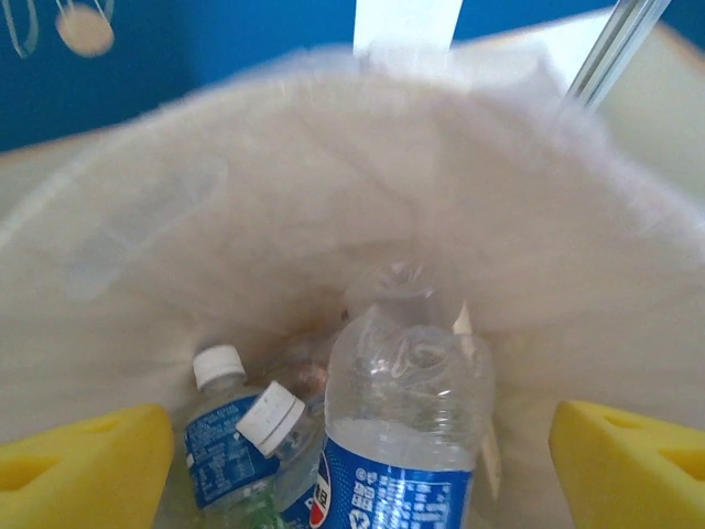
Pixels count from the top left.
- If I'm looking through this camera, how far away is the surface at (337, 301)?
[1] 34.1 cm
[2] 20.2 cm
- 1
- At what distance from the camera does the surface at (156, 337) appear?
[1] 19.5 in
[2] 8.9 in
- 2
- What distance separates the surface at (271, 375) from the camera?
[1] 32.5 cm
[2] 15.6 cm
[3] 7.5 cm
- 1
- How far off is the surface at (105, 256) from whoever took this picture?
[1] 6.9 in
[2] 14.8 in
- 1
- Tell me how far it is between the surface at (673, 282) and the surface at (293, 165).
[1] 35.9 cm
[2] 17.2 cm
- 2
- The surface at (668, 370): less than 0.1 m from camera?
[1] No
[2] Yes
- 1
